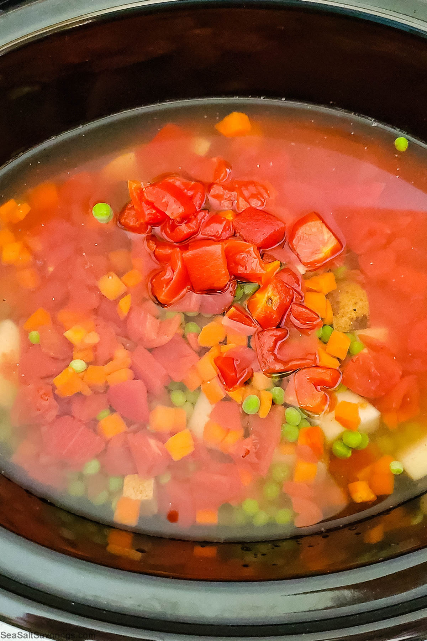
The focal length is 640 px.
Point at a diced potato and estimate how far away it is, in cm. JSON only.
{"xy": [200, 415], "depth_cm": 25.7}
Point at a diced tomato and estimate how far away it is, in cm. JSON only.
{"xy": [71, 440], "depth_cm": 25.1}
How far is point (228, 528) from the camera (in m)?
0.250
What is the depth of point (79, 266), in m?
0.264
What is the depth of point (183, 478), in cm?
25.1
